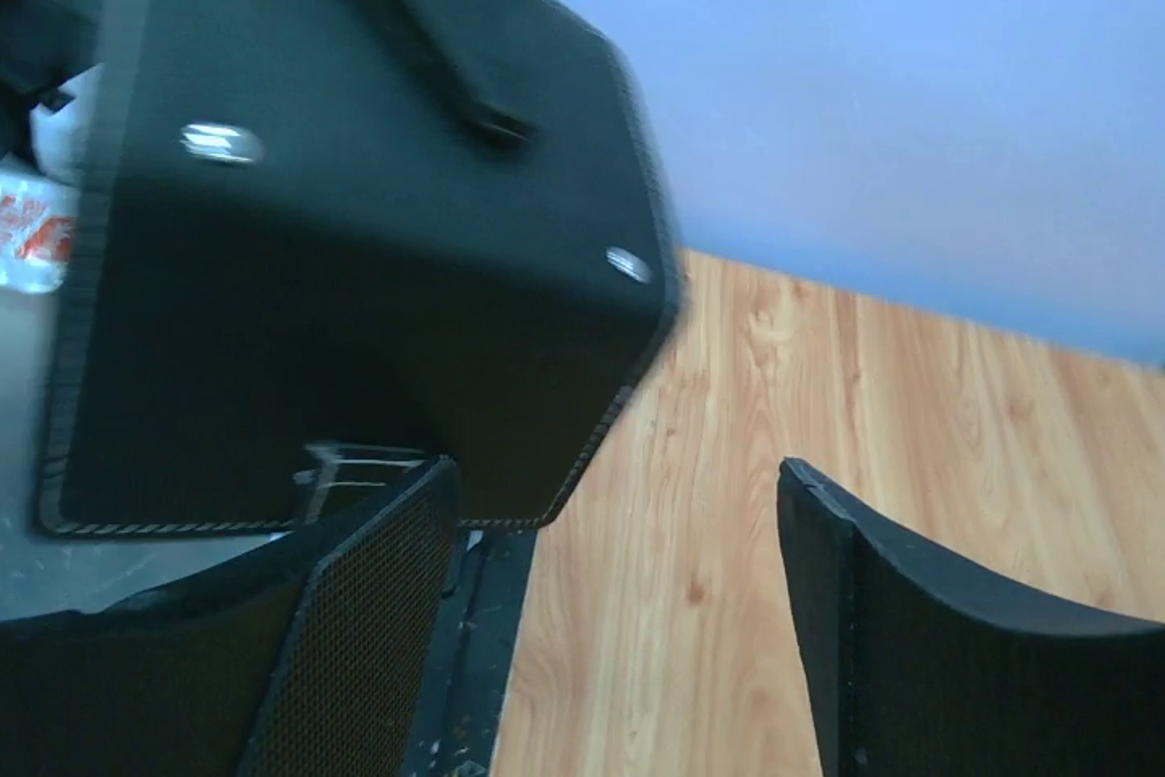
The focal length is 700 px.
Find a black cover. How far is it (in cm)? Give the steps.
Pixel: (363, 292)
Opposite edges: (72, 267), (677, 267)
Size in the image = 677 - 72 = 605 px
Actual size ≈ 10.1 cm
Distance from the camera = focal length * actual size / size in the image = 700 * 10.1 / 605 = 11.7 cm
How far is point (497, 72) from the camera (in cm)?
13.1
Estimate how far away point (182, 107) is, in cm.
9.9
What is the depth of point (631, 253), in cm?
14.1
